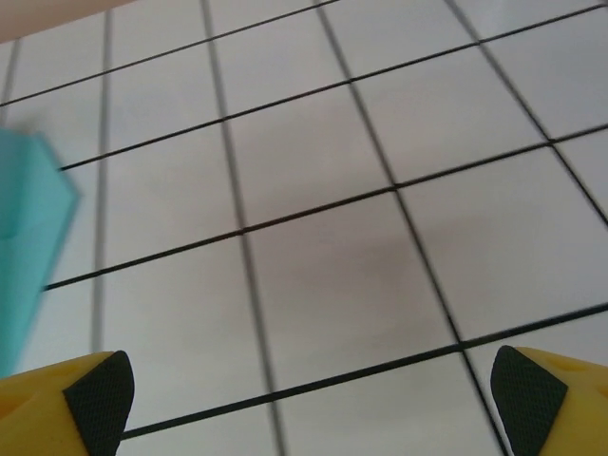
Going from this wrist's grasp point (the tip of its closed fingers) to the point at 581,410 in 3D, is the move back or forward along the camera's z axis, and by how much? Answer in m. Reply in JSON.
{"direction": "back", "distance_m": 0.029}

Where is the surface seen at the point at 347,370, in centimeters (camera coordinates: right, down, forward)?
(2.2, 7.1, 19.2)

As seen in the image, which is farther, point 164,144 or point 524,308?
point 164,144

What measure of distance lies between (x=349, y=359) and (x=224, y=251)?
0.327 feet

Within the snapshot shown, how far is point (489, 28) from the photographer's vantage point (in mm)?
283

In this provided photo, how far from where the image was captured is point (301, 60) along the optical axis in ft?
0.988

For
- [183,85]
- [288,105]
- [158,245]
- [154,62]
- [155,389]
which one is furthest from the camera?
[154,62]

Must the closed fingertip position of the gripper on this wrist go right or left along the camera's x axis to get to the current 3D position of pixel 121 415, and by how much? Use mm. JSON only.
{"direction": "left", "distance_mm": 46}

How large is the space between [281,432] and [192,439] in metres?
0.047

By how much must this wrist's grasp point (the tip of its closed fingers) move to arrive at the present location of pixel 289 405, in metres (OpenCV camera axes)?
(-0.009, 0.053, 0.097)

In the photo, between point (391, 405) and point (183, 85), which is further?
point (183, 85)

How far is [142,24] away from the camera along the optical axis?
0.362 metres

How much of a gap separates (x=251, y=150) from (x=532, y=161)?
18.2cm

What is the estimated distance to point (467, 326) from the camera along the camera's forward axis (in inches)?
7.56

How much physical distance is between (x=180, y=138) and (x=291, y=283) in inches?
5.88

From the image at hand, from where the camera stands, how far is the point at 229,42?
327mm

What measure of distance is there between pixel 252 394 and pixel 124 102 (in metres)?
0.260

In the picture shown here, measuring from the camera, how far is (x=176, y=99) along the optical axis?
1.002ft

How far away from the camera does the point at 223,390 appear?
0.650 feet

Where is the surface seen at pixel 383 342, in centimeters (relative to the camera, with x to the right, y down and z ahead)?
(4.2, 5.8, 19.6)

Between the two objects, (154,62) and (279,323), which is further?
(154,62)

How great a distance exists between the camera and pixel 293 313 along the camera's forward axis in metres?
0.211

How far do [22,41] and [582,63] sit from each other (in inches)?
19.87

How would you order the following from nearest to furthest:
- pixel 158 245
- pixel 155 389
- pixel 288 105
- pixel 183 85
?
pixel 155 389
pixel 158 245
pixel 288 105
pixel 183 85

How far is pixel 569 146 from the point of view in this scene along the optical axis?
0.227 meters

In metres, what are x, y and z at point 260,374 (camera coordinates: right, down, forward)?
(-0.023, 0.076, 0.199)

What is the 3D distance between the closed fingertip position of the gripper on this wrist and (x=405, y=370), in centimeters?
11.2
